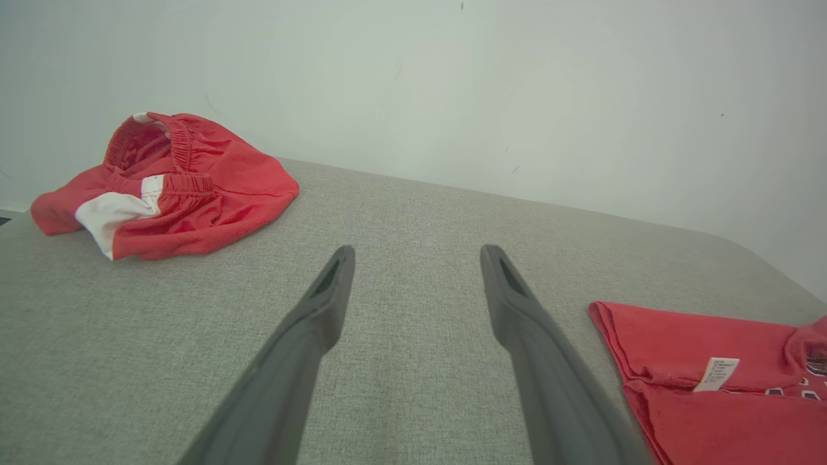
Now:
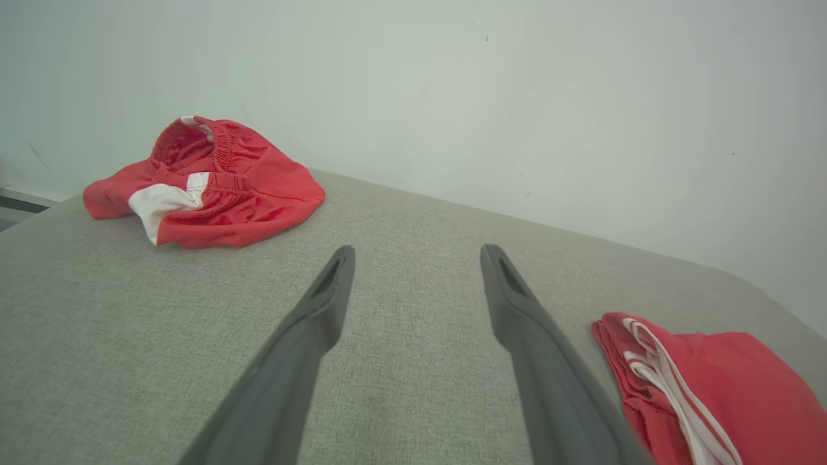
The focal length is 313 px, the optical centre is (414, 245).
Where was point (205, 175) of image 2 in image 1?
[160, 179]
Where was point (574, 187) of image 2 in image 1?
[562, 159]
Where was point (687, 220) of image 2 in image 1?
[677, 186]
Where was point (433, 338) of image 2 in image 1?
[421, 337]
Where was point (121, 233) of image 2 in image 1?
[76, 249]
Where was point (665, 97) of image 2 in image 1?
[651, 59]
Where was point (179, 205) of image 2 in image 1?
[134, 214]
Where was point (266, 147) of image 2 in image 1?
[230, 140]
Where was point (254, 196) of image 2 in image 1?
[219, 196]
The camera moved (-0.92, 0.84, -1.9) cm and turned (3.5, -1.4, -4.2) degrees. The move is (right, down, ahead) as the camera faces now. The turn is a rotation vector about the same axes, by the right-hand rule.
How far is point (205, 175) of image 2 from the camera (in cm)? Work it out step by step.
Same point in image 1: (160, 179)
Lens distortion: too large to triangulate
Depth by eye ≈ 26.6 cm
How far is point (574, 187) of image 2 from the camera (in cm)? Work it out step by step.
Same point in image 1: (562, 159)
Lens distortion: small
With the camera's turn undone = (562, 159) rotated by (-3.5, 1.4, 4.2) degrees = (575, 190)
Shift in y = 190 − 187 = 3 px, too small to triangulate
Depth by eye ≈ 65.3 cm
